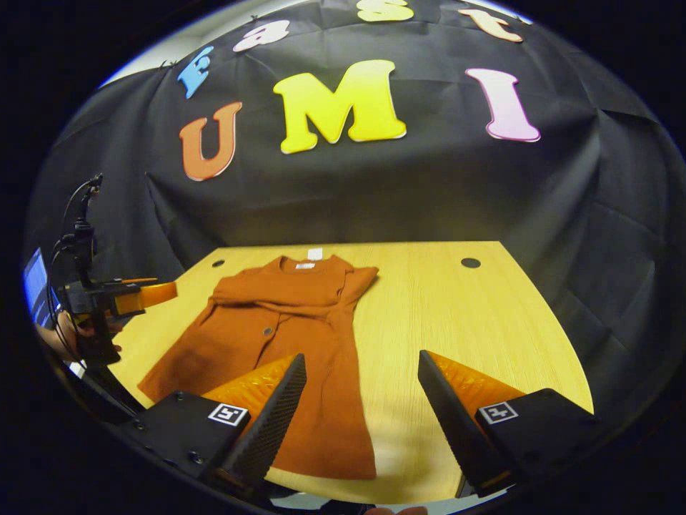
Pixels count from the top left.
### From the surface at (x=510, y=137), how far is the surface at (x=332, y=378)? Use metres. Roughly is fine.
0.73 m.

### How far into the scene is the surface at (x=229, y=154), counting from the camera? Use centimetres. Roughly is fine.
65 cm.

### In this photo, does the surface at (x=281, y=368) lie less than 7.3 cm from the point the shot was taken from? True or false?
False.

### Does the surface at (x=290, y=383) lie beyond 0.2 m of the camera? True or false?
False.

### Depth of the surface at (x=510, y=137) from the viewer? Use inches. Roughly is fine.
16 in.

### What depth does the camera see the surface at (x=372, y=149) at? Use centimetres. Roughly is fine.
53 cm.

